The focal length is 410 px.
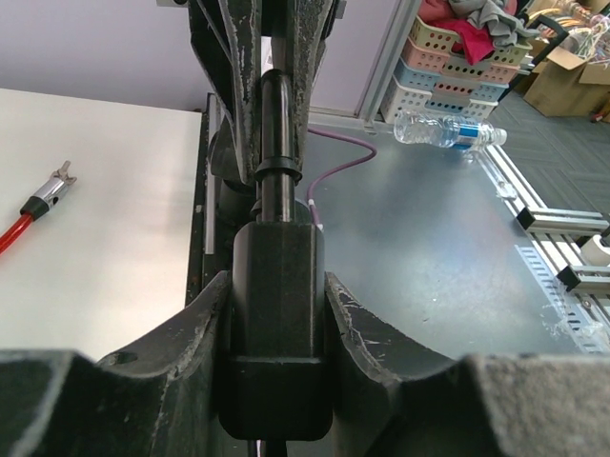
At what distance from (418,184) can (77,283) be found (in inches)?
20.64

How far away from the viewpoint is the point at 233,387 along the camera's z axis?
3.28 inches

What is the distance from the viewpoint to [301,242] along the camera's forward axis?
0.319 feet

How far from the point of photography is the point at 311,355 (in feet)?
0.28

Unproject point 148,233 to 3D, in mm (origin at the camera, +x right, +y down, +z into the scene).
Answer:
(-191, 6, 489)

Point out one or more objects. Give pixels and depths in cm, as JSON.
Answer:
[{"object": "black padlock", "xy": [276, 325], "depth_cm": 8.7}]

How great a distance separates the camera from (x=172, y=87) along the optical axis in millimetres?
714

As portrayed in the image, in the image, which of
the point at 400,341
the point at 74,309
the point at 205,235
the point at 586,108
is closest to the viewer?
the point at 400,341

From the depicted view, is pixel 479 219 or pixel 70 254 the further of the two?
pixel 479 219

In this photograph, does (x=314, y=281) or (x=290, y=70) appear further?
(x=290, y=70)

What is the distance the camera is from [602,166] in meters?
2.79

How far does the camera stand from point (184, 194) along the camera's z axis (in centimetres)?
54.9

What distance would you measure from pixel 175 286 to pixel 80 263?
0.350ft

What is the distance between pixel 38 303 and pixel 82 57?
45.1 centimetres

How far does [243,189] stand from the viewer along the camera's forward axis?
0.47m

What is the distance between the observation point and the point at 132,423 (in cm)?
5.2

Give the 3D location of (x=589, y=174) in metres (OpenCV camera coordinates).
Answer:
(1.788, -0.340, 2.649)

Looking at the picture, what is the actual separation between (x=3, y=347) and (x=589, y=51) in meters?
3.78
